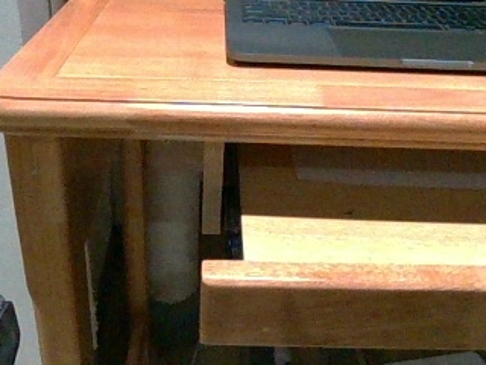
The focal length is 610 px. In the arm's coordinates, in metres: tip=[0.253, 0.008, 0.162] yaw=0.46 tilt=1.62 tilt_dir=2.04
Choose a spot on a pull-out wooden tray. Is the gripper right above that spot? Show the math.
Pull-out wooden tray: pixel (415, 250)
Spot straight below the gripper: below the picture
Error right in the picture ~ 0.123 m
Error up in the picture ~ 0.246 m
Picture right, in the arm's axes = (cos(yaw), sin(yaw)) = (cos(0.46), sin(0.46)) = (0.896, 0.444)
Picture up, in the arm's axes = (-sin(yaw), cos(yaw)) = (-0.444, 0.896)
Move = error right * picture right + error up * picture up = 0.123 * (0.896, 0.444) + 0.246 * (-0.444, 0.896) = (0.001, 0.275) m
Target = tip + move = (0.253, 0.008) + (0.001, 0.275) = (0.254, 0.283) m
Distance to move = sqrt(0.001**2 + 0.275**2) = 0.275 m
Lined up (within 0.02 m)? 0.275 >= 0.02, so no
